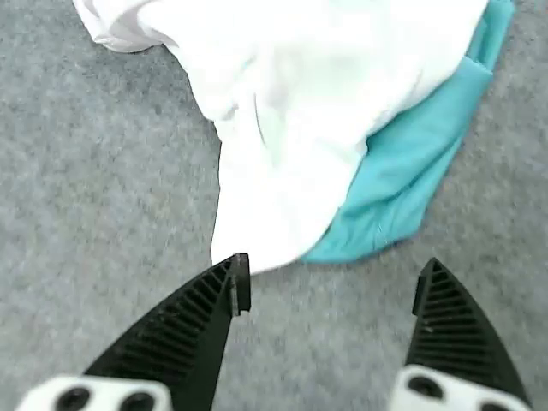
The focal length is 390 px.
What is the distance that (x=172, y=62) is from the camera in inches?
9.20

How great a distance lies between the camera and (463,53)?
0.203m

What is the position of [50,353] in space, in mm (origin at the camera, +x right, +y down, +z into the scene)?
(-132, 95, 243)

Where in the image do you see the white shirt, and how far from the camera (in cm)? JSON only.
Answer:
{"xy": [282, 103], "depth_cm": 21.4}

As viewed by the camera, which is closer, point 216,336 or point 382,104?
point 216,336

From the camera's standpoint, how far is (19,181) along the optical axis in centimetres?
24.2

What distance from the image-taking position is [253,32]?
8.07 inches

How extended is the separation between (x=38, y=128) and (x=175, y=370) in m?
0.212

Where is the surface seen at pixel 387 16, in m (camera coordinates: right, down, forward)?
(0.065, -0.097, 0.207)

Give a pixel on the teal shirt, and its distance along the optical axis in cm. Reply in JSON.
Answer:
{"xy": [411, 180], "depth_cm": 21.3}

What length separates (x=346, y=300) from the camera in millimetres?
230

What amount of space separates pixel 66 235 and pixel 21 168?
0.050 meters

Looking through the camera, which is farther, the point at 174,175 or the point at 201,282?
the point at 174,175

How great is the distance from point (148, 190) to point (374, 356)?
6.56 inches

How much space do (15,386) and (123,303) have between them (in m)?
0.089

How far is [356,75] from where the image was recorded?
0.687 feet

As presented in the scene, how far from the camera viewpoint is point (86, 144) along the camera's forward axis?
9.36 inches

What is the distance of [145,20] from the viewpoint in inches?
8.19
